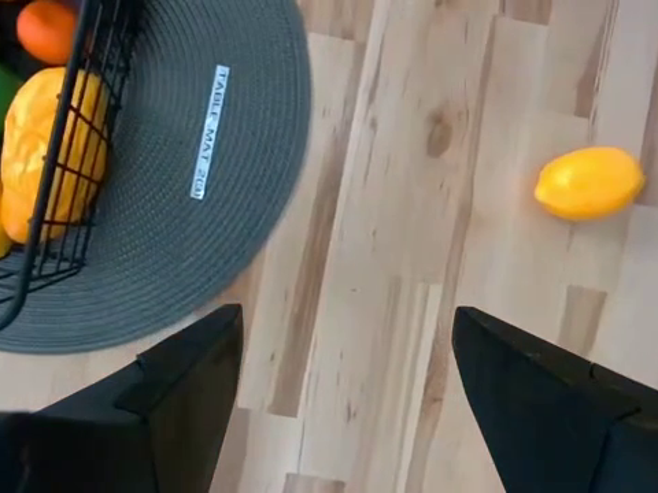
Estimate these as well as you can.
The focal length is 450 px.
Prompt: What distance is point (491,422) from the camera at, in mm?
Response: 90 millimetres

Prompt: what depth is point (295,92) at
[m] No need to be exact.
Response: 0.32 metres

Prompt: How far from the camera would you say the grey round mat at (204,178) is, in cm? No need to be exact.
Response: 32 centimetres

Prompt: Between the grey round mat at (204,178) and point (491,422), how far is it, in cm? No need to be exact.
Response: 27 centimetres

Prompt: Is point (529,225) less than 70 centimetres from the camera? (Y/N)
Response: Y

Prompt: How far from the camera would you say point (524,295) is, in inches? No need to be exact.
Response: 13 inches

